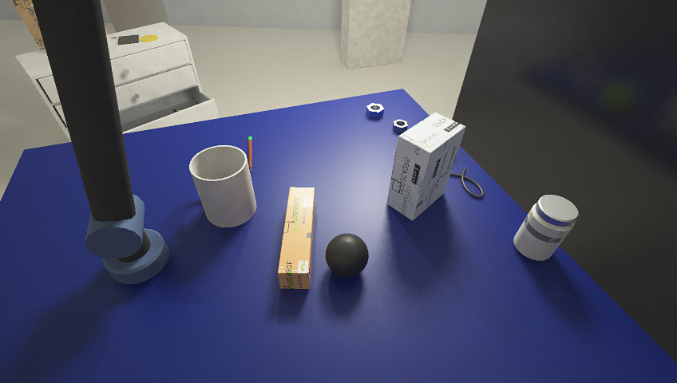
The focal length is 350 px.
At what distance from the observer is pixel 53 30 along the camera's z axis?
0.992 feet

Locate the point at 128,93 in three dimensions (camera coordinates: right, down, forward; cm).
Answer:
(-103.3, -48.2, 170.6)

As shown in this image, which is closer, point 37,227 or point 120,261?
point 120,261

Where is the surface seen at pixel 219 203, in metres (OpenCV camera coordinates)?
(-0.195, 0.020, 0.568)

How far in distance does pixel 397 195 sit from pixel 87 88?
1.530 ft

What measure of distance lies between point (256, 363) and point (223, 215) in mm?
246

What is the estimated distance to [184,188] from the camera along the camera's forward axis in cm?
67.7

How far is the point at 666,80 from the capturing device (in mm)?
582

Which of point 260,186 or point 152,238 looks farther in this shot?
point 260,186

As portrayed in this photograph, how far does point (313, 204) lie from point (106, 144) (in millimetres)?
310

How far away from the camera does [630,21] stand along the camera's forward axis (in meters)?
0.612

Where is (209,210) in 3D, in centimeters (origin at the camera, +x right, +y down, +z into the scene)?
(-21.8, 3.2, 58.6)

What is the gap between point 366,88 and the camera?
2.744 meters

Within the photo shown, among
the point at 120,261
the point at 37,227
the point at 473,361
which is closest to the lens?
the point at 473,361

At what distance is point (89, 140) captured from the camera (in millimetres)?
374

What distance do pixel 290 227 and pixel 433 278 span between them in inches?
9.43

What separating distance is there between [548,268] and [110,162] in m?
0.649

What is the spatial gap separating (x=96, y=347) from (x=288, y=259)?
0.900 feet

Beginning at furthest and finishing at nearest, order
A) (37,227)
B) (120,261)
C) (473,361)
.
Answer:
(37,227)
(120,261)
(473,361)

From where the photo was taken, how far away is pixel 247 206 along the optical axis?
1.977ft

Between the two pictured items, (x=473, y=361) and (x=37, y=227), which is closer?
(x=473, y=361)

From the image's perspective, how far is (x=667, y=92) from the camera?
584mm

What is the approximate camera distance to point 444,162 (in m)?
0.589
